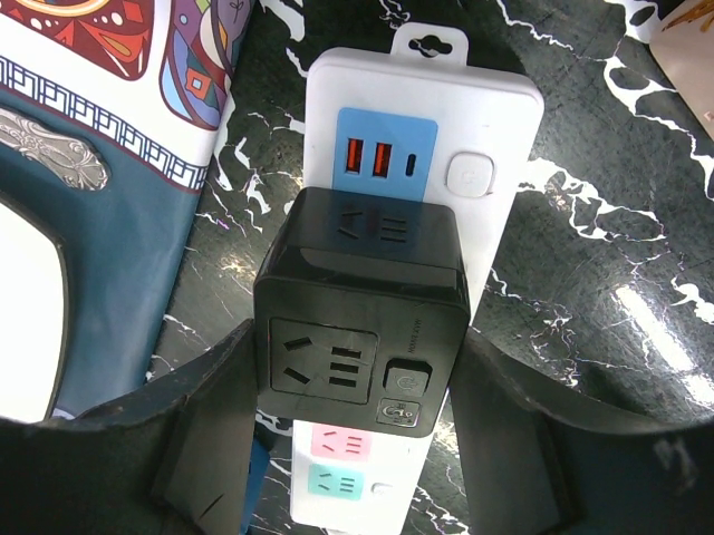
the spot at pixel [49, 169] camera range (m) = 0.20
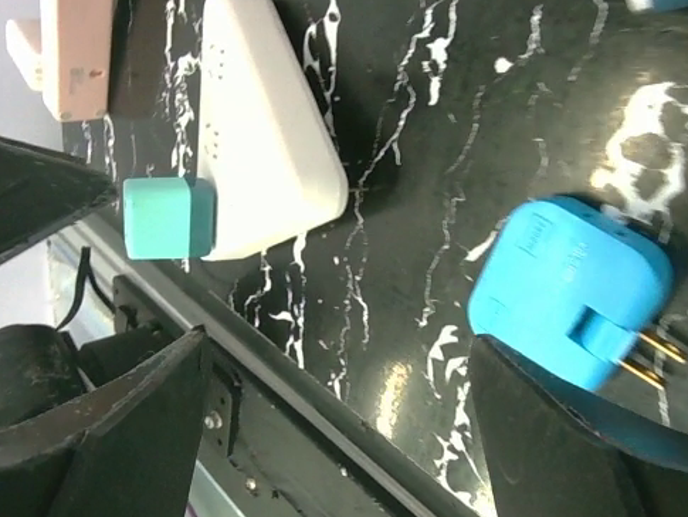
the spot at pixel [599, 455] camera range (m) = 0.07
